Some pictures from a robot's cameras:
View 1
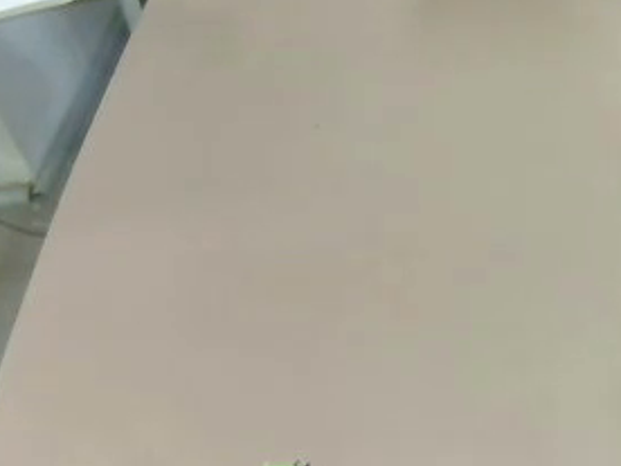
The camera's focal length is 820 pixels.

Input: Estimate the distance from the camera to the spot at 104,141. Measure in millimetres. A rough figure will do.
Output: 812 millimeters
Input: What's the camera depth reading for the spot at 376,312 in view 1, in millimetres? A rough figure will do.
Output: 585 millimeters
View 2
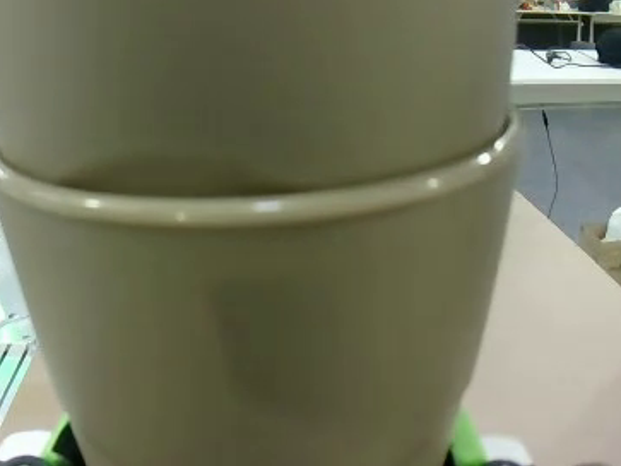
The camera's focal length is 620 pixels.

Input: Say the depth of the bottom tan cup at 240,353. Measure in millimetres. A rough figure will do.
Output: 65 millimeters
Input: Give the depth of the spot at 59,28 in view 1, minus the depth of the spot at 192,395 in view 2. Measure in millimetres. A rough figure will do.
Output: 2375 millimeters
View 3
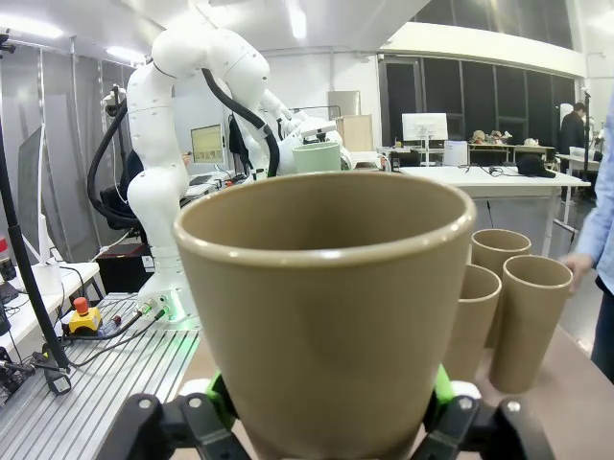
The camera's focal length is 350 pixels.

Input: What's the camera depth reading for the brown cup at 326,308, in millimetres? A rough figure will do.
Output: 60 millimeters
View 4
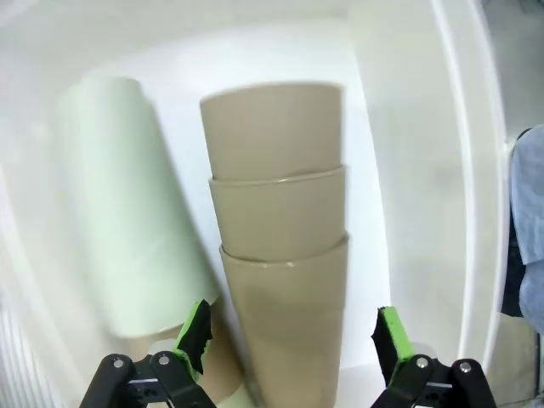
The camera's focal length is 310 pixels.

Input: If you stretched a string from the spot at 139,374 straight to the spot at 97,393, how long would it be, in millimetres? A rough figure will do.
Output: 17 millimeters
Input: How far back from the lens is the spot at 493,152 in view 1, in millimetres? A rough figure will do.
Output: 670 millimeters
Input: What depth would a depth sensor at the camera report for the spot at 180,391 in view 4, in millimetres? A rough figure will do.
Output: 78 millimeters
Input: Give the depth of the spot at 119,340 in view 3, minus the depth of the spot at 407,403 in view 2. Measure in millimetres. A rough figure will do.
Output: 697 millimeters
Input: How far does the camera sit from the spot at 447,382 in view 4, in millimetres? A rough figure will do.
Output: 73 millimeters
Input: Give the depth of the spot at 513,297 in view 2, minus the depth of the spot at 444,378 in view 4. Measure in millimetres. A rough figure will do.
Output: 538 millimeters
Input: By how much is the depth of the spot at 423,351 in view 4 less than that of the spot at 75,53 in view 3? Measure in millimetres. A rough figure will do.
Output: 3071 millimeters
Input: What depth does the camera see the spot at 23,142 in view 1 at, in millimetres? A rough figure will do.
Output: 2226 millimeters
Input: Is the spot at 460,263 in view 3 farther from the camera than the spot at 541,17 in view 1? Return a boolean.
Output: False
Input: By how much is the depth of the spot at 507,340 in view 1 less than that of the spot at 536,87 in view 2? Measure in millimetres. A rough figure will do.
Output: 1249 millimeters
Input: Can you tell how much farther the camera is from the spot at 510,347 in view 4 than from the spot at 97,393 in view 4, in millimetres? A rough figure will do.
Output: 1058 millimeters
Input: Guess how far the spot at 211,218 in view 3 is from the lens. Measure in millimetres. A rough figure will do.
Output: 96 millimeters
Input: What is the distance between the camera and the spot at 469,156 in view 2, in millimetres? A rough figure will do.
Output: 65 millimeters
